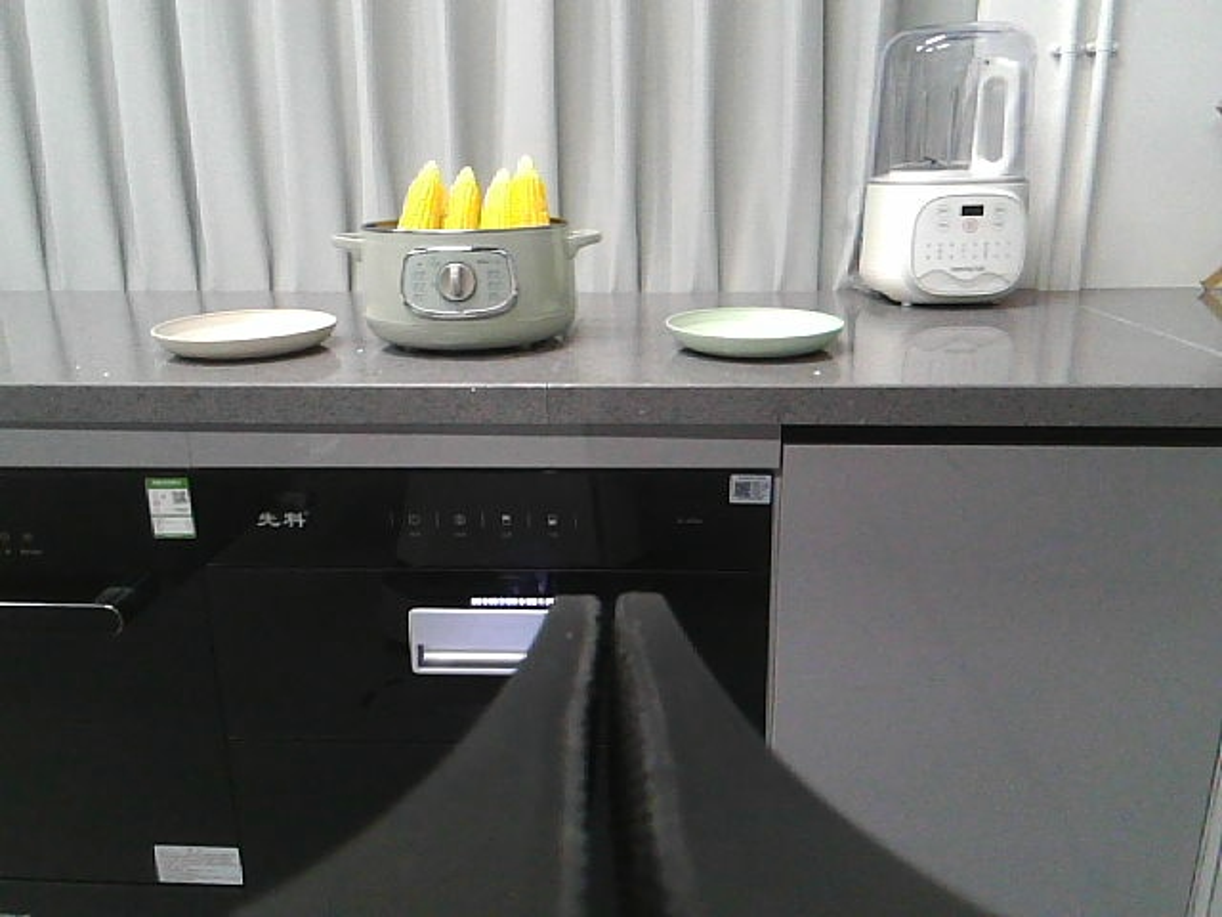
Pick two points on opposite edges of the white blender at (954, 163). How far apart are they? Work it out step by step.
Physical size ≈ 23.5 cm
Opposite edges: (867, 159), (1023, 167)
Size in pixels = sqrt((1023 - 867)^2 + (167 - 159)^2) = 156 px
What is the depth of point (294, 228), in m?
1.524
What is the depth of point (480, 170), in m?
1.499
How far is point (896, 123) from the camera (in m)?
1.397
